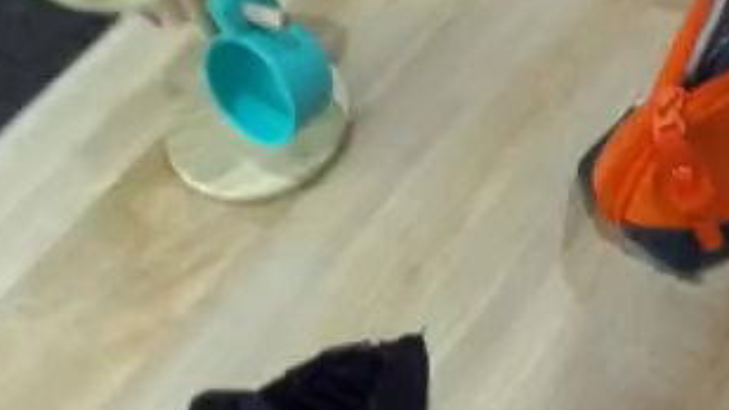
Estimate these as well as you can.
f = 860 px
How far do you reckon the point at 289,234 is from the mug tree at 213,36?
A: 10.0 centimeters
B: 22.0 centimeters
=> A
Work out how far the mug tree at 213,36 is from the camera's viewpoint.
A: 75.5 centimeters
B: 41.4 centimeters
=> B
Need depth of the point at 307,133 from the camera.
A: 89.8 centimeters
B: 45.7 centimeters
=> B
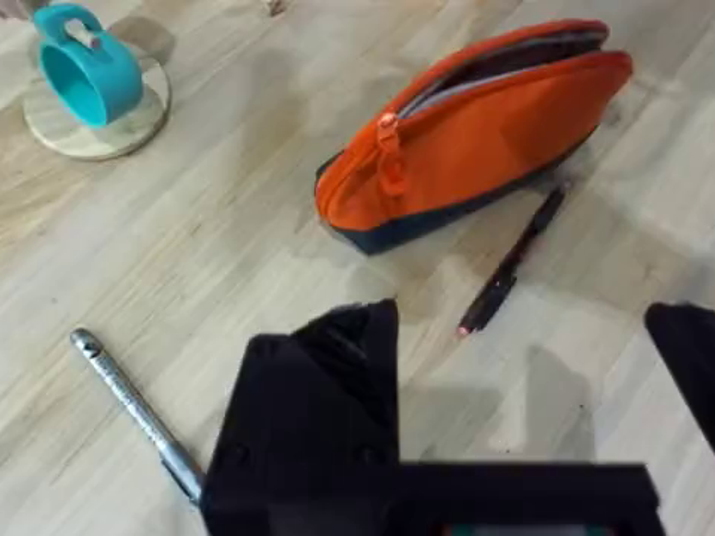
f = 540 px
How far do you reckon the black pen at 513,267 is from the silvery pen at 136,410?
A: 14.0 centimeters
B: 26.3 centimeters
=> B
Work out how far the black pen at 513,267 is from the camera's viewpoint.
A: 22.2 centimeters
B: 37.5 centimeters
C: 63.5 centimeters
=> B
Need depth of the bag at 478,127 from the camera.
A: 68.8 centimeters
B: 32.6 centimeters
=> B
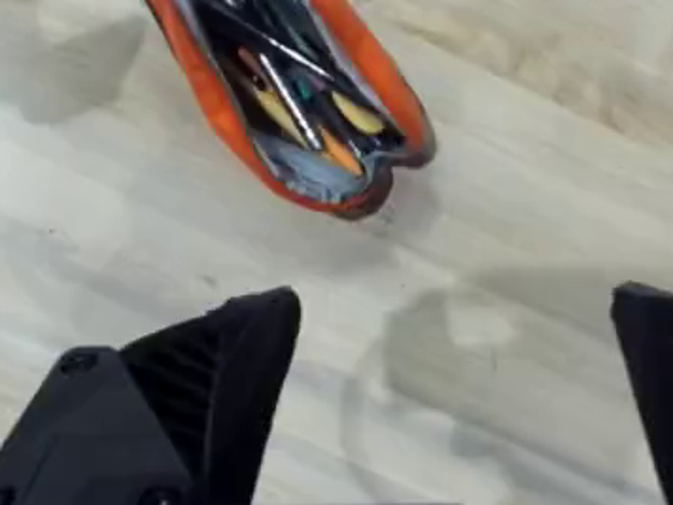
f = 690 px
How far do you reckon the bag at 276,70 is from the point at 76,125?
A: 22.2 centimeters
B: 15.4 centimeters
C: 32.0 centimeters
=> B
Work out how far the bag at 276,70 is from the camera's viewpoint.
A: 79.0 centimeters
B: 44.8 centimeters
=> B
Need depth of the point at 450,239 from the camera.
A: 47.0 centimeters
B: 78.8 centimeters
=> A
